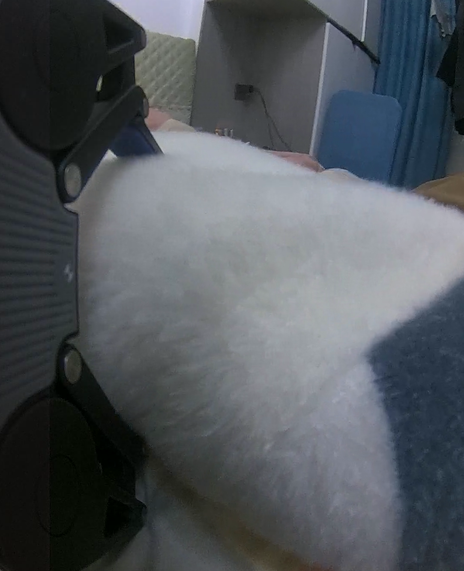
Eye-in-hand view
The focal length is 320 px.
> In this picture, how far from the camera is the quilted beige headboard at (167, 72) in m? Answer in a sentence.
The quilted beige headboard at (167, 72) sits about 1.042 m away.
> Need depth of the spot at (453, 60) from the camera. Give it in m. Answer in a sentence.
Its depth is about 0.968 m.
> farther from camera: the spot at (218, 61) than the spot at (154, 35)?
yes
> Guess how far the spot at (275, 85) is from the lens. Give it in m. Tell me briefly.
Approximately 1.322 m.
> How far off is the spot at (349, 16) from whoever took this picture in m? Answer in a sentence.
Its depth is about 1.078 m.
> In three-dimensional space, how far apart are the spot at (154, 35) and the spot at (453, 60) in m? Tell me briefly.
Approximately 1.409 m.
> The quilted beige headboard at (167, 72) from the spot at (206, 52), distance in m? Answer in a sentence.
That's roughly 0.275 m.
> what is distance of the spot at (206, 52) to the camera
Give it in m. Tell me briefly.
1.159 m, roughly.
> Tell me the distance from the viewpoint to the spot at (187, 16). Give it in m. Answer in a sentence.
The spot at (187, 16) sits about 1.077 m away.
